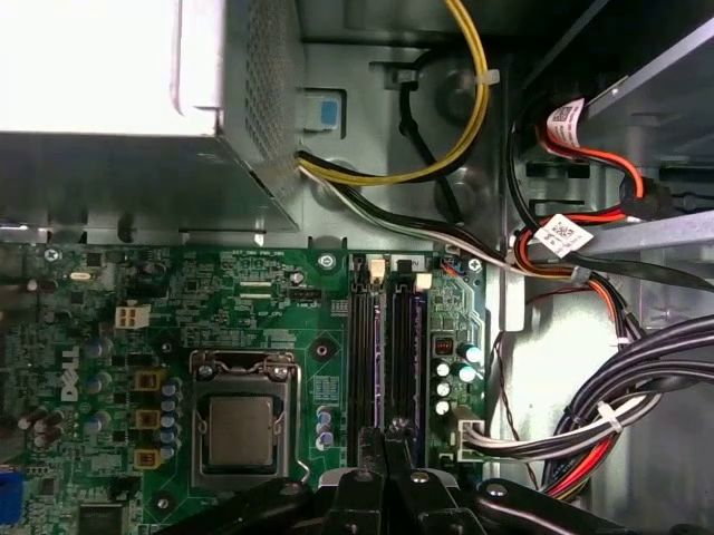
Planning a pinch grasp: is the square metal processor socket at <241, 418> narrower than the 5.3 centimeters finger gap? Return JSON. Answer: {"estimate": true}
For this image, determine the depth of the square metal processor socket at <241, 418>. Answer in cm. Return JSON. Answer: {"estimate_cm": 20.8}
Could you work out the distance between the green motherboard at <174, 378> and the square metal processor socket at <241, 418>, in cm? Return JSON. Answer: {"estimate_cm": 3.8}
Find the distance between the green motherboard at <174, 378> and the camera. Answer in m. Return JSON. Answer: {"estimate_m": 0.211}
